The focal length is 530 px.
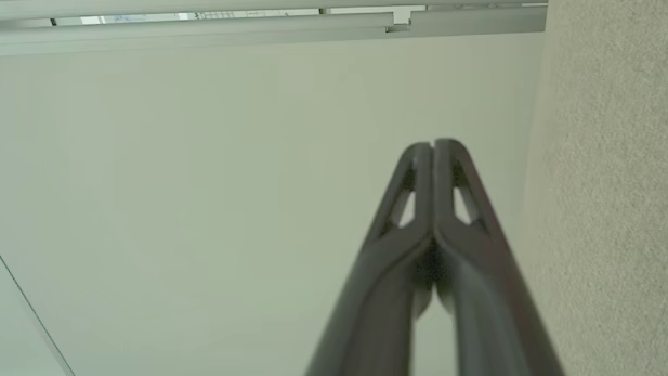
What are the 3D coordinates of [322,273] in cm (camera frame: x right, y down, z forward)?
(-1.8, 15.8, 105.6)

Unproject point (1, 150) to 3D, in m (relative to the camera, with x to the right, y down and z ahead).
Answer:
(-0.507, -0.062, 0.899)

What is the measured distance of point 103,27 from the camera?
2.474 ft

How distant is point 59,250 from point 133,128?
31.1 cm

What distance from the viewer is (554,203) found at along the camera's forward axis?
0.39m

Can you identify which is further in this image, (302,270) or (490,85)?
(302,270)

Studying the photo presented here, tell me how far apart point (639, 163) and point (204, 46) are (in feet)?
2.13

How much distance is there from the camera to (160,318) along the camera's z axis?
1143 millimetres

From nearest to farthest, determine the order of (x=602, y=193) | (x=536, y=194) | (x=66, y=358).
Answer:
(x=602, y=193) → (x=536, y=194) → (x=66, y=358)

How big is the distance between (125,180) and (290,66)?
347mm

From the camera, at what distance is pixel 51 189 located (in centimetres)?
94.7

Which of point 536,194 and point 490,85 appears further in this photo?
point 490,85

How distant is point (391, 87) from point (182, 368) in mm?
798

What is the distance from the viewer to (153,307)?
1.13 metres

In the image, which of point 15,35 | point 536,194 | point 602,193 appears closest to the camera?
point 602,193

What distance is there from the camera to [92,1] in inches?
28.95

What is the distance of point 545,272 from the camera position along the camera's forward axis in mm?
433

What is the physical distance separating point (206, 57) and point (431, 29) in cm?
32.5

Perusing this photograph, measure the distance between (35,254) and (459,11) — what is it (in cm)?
84.2

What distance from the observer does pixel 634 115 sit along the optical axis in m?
0.25

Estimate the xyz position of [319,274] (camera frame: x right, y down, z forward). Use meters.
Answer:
(-0.022, 0.161, 1.060)

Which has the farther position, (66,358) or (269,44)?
(66,358)

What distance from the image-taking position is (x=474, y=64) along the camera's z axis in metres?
0.77
